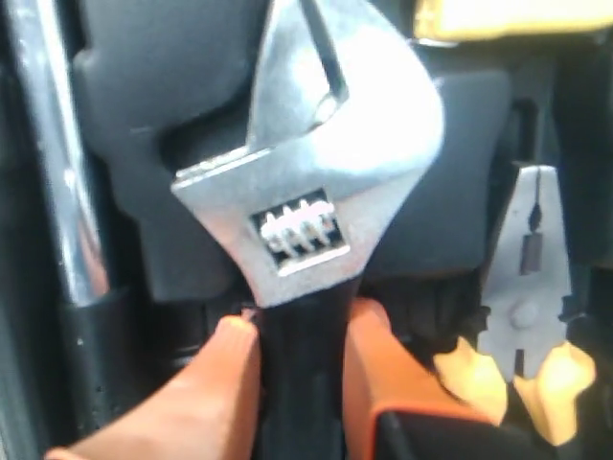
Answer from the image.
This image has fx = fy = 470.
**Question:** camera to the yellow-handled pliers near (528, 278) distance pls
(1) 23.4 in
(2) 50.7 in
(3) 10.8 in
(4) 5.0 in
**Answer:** (4)

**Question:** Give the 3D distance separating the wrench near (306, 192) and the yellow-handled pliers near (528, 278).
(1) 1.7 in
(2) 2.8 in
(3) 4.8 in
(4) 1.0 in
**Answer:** (2)

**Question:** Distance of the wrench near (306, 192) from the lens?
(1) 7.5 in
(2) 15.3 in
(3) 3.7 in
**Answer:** (3)

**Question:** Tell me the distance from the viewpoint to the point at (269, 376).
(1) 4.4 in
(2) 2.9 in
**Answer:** (1)

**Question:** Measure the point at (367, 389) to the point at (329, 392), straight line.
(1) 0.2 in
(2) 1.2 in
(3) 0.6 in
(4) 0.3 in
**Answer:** (2)

